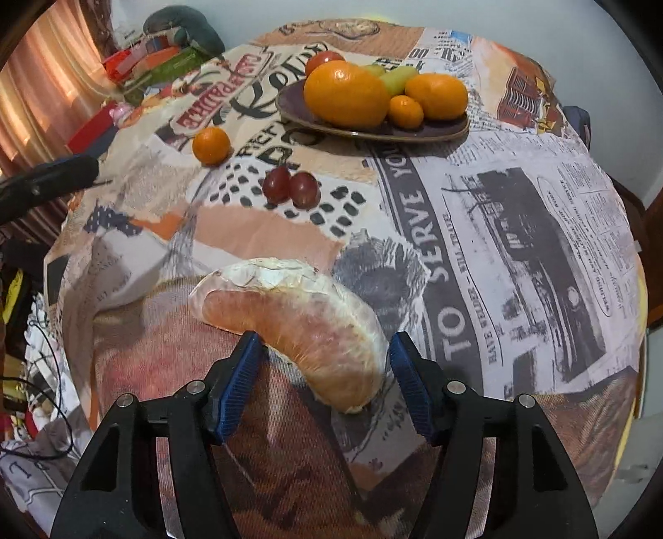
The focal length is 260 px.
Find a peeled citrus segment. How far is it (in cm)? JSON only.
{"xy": [302, 313], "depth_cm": 11.0}
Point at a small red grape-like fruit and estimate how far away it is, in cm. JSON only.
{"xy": [305, 191], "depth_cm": 15.2}
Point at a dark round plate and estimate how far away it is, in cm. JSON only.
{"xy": [291, 105], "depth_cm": 20.3}
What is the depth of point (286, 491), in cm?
7.6
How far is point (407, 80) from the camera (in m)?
0.197
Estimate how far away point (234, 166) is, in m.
0.195
